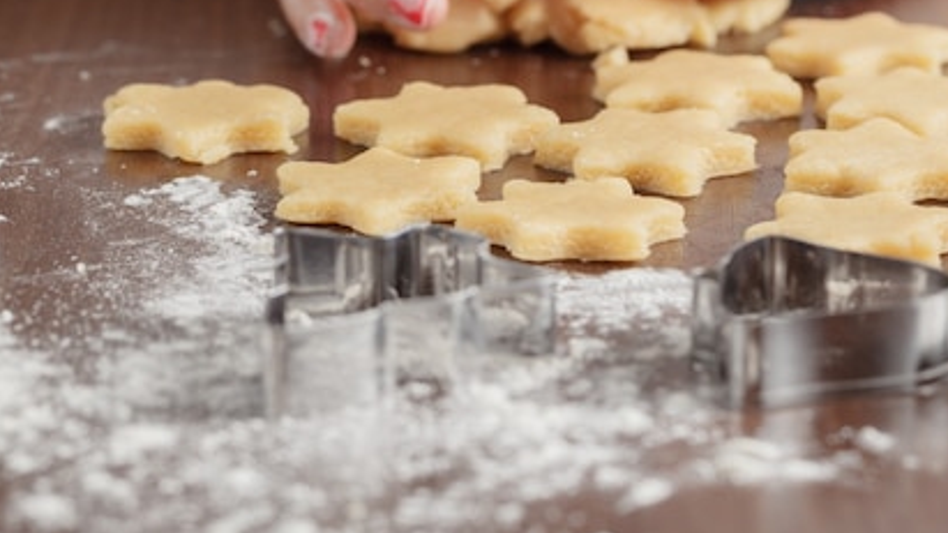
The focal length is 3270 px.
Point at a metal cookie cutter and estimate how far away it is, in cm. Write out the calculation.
Position in the image: (393, 314)
Opposite edges: (268, 333), (554, 289)
Apparent span = sqrt((554 - 268)^2 + (333 - 289)^2) = 289 px
True span: about 6.9 cm
Depth = focal length * true span / apparent span = 3270 * 6.9 / 289 = 78.1 cm
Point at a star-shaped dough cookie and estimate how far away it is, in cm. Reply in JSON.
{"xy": [873, 224], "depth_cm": 83.5}
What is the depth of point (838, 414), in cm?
75.5
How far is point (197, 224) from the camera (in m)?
0.864
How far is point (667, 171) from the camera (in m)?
0.882
